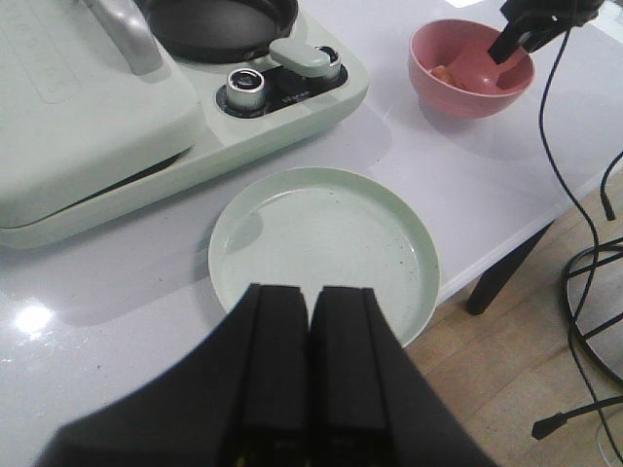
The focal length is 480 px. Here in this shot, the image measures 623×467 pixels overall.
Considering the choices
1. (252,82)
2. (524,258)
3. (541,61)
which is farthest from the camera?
(524,258)

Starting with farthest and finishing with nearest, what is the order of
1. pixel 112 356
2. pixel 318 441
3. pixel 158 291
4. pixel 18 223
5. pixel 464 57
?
pixel 464 57
pixel 158 291
pixel 112 356
pixel 18 223
pixel 318 441

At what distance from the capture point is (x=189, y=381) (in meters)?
0.075

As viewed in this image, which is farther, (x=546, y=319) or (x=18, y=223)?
(x=546, y=319)

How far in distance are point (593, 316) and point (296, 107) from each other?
4.190 ft

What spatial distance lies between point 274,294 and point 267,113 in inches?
12.78

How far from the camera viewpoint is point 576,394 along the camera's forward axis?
3.938 feet

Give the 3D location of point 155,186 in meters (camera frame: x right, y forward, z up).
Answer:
(-0.120, 0.366, 0.020)

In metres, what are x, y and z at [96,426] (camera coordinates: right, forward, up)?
(-0.029, 0.064, -0.029)

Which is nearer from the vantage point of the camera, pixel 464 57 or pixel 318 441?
pixel 318 441

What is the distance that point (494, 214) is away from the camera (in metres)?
0.460

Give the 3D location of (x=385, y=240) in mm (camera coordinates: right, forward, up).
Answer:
(64, 417, -25)

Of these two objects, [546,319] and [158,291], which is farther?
[546,319]

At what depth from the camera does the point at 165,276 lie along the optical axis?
1.232ft

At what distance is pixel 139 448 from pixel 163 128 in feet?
0.981

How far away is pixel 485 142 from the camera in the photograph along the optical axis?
520 millimetres

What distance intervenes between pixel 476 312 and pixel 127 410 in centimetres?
131.9

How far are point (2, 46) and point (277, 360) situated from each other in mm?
379

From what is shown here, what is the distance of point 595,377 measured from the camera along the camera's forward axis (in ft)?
4.043

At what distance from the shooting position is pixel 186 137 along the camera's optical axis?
351 mm

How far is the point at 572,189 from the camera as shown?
0.494 metres

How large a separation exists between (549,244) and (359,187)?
1245 millimetres

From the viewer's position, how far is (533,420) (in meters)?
1.146
